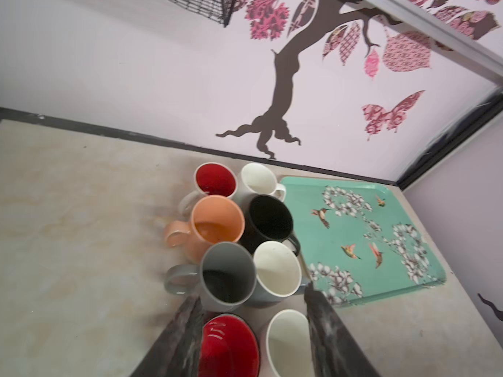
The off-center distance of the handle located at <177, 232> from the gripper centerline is 11.0 centimeters left.
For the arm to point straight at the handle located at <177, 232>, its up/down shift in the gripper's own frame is 15.6 centimeters down.
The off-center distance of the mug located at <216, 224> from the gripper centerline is 6.2 centimeters left.
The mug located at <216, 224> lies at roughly 44.1 centimeters from the camera.
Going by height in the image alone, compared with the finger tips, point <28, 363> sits lower.
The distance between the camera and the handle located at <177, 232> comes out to 36.8 centimeters.
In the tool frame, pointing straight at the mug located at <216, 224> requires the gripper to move down.
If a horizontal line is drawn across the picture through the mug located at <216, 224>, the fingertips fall below it.
